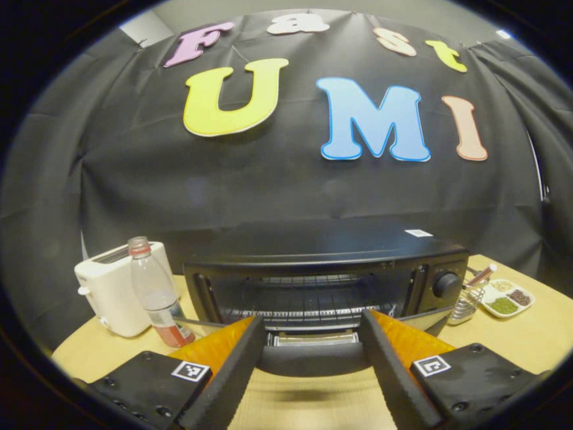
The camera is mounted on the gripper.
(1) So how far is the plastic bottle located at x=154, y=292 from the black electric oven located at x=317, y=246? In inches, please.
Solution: 9.3 in
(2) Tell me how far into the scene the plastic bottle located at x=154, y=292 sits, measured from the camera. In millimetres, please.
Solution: 228 mm
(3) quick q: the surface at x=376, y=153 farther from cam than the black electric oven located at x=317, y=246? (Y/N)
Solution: Y
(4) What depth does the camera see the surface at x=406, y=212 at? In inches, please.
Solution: 21.7 in
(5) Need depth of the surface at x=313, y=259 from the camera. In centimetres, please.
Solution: 21.2 cm
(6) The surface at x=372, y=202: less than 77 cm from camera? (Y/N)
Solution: Y
